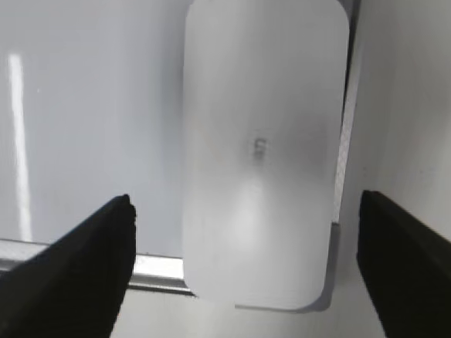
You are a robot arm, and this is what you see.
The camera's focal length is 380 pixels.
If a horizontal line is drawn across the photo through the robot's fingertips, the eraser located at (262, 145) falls above it.
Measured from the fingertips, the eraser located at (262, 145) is 4.0 centimeters away.
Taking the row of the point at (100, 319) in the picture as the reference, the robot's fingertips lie above it.
